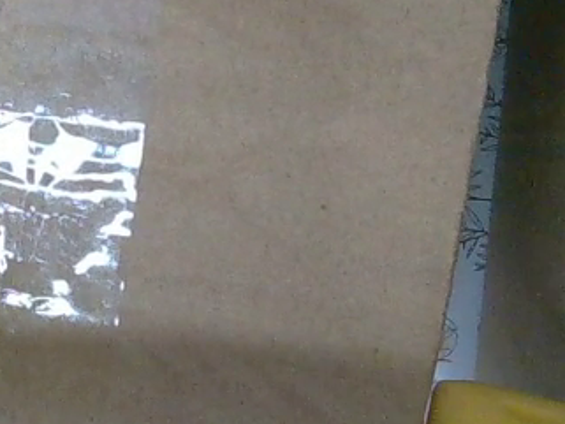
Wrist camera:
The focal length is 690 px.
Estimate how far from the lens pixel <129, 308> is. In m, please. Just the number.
0.095
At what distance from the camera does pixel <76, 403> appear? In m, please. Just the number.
0.097
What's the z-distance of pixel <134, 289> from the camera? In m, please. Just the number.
0.094
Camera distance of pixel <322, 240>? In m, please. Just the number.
0.091
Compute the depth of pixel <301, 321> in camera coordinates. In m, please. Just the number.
0.092
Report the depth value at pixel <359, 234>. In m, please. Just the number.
0.090
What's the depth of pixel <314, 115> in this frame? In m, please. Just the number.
0.089
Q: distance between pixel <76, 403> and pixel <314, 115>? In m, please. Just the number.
0.053
